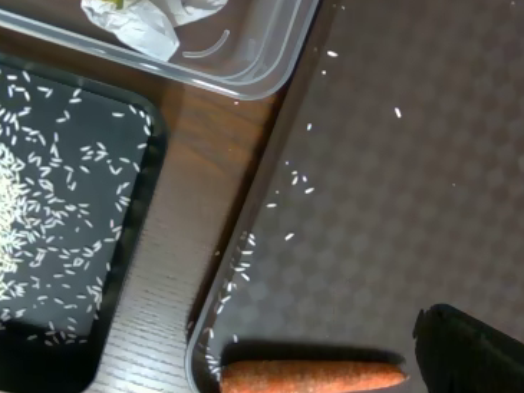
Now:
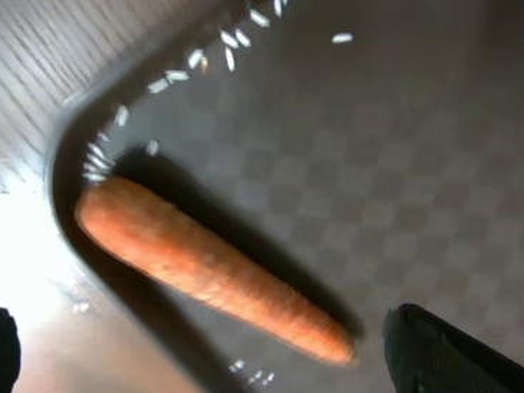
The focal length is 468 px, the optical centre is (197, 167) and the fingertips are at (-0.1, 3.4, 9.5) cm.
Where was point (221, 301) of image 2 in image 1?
out of view
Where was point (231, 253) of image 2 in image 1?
[306, 365]
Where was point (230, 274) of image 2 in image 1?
[313, 377]
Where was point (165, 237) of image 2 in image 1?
[271, 380]
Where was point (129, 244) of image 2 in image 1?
out of view
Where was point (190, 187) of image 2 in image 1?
[264, 343]
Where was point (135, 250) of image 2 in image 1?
out of view
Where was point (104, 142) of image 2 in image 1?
[209, 351]
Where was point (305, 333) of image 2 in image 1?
[370, 381]
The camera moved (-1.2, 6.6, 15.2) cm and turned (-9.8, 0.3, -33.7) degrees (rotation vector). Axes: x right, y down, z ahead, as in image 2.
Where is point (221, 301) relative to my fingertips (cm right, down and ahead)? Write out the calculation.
Match in image 1: out of view, so can't triangulate
Depth ≈ 18.1 cm
Right of the camera = (x − centre x) × depth ÷ focal length = (221 − 197) × 18.1 ÷ 468 = 0.9 cm
Down from the camera = (y − centre y) × depth ÷ focal length = (301 − 167) × 18.1 ÷ 468 = 5.2 cm
From the fingertips = (right, down, depth) − fingertips = (0.9, 5.2, 18.1) − (-0.1, 3.4, 9.5) = (1.0, 1.8, 8.6) cm
Would closing now pinch that exact spot? no
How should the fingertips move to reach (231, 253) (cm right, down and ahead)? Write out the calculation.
Match in image 1: (306, 365)
Lens distortion: too large to triangulate
Depth ≈ 18.2 cm
Right of the camera = (x − centre x) × depth ÷ focal length = (231 − 197) × 18.2 ÷ 468 = 1.3 cm
Down from the camera = (y − centre y) × depth ÷ focal length = (253 − 167) × 18.2 ÷ 468 = 3.3 cm
From the fingertips = (right, down, depth) − fingertips = (1.3, 3.3, 18.2) − (-0.1, 3.4, 9.5) = (1.4, -0.1, 8.7) cm
Would closing now pinch that exact spot? no
